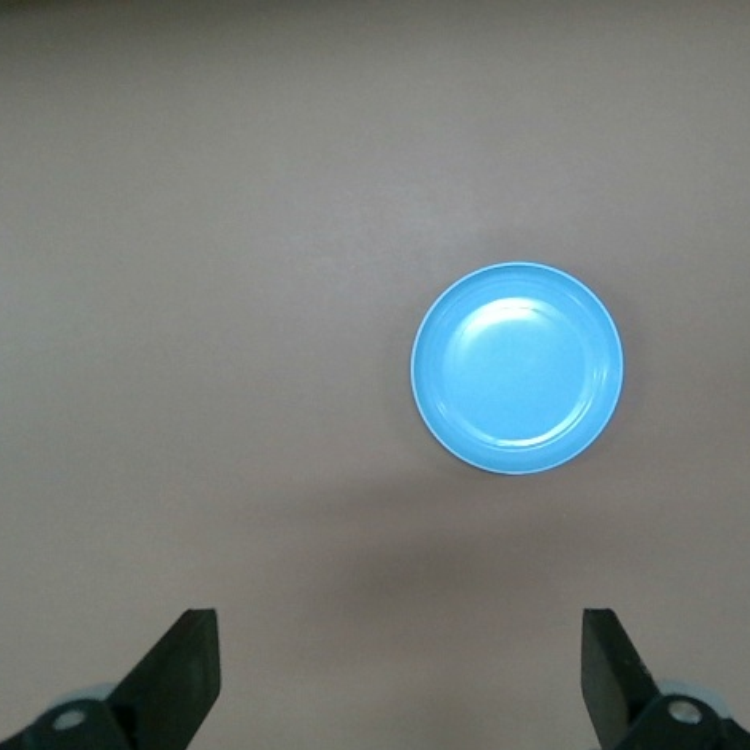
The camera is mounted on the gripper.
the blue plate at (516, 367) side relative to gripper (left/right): right
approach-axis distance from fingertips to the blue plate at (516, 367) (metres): 0.433
